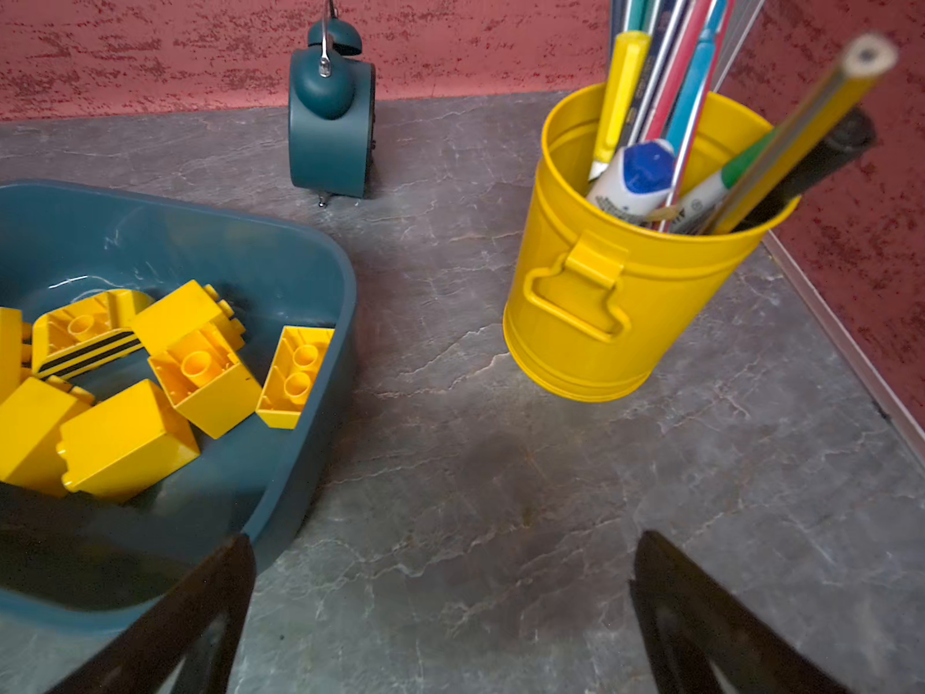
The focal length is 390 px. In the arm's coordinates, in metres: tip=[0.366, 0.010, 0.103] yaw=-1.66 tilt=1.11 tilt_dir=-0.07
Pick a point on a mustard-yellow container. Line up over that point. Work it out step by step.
Mustard-yellow container: pixel (611, 283)
Spot straight below the gripper: (438, 597)
Error right in the image ≈ 0.062 m
Error up in the image ≈ 0.079 m
Image right, in the arm's axes = (cos(yaw), sin(yaw)) = (cos(-1.66), sin(-1.66)) = (-0.089, -0.996)
Image up, in the arm's axes = (-sin(yaw), cos(yaw)) = (0.996, -0.089)
Move = error right × image right + error up × image up = 0.062 × (-0.089, -0.996) + 0.079 × (0.996, -0.089) = (0.073, -0.069) m
Target = tip + move = (0.366, 0.010) + (0.073, -0.069) = (0.439, -0.059) m
Distance to move = √(0.073² + (-0.069)²) = 0.100 m
Already lined up (within 0.02 m)? 0.100 ≥ 0.02, so no
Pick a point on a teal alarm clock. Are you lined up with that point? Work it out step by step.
Teal alarm clock: pixel (330, 78)
Spot straight below the gripper: (438, 597)
Error right in the image ≈ -0.060 m
Error up in the image ≈ 0.238 m
Image right, in the arm's axes = (cos(yaw), sin(yaw)) = (cos(-1.66), sin(-1.66)) = (-0.089, -0.996)
Image up, in the arm's axes = (-sin(yaw), cos(yaw)) = (0.996, -0.089)
Move = error right × image right + error up × image up = -0.060 × (-0.089, -0.996) + 0.238 × (0.996, -0.089) = (0.242, 0.039) m
Target = tip + move = (0.366, 0.010) + (0.242, 0.039) = (0.608, 0.049) m
Distance to move = √(0.242² + 0.039²) = 0.245 m
Lined up (within 0.02 m)? 0.245 ≥ 0.02, so no
